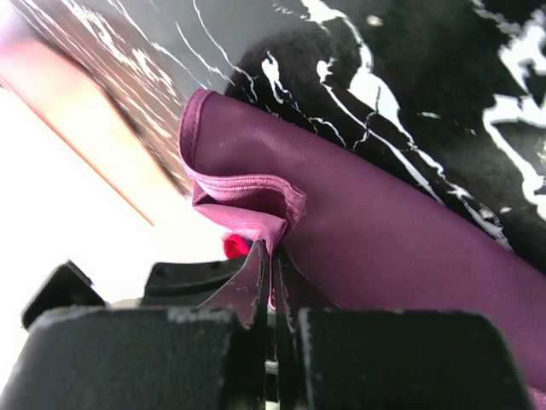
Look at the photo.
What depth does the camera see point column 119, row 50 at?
about 26.4 centimetres

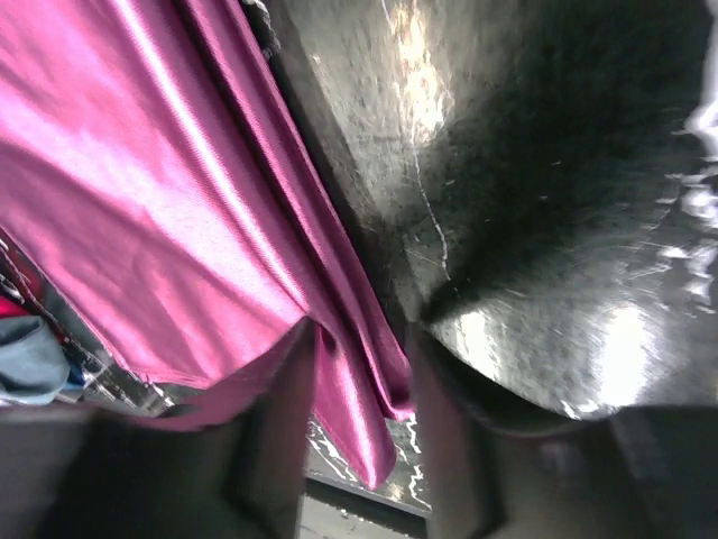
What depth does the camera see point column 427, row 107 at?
about 10.4 centimetres

